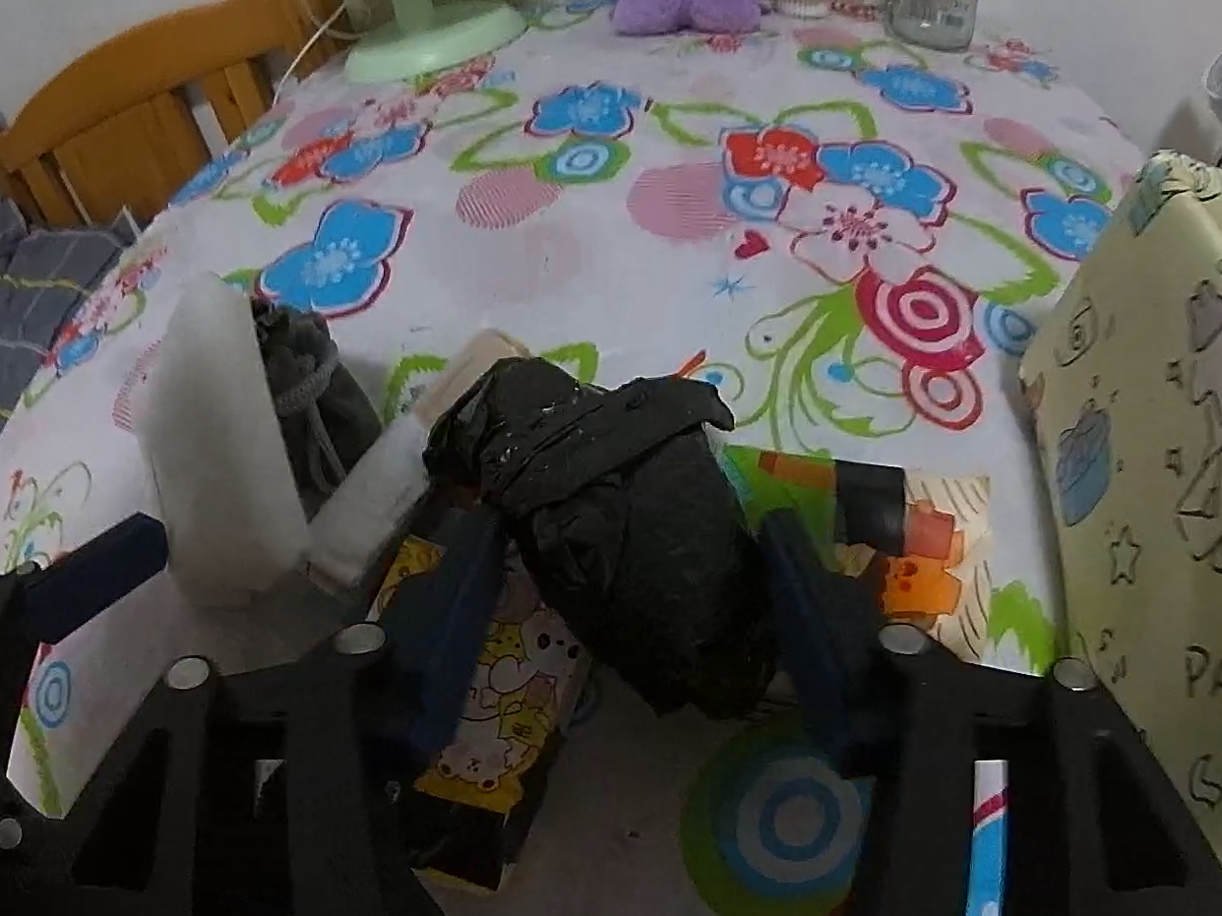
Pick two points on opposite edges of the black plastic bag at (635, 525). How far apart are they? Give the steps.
Actual size ≈ 4.3 cm
Opposite edges: (548, 603), (713, 456)
Size in the image = √((713 − 548)² + (603 − 456)²) = 221 px
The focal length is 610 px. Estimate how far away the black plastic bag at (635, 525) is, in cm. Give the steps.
Distance = focal length × actual size ÷ size in the image = 610 × 4.3 ÷ 221 = 11.9 cm
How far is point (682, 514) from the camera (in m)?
0.110
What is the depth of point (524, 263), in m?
0.242
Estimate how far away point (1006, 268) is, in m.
0.218
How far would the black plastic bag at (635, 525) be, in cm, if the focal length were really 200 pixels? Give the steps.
Distance = focal length × actual size ÷ size in the image = 200 × 4.3 ÷ 221 = 3.9 cm
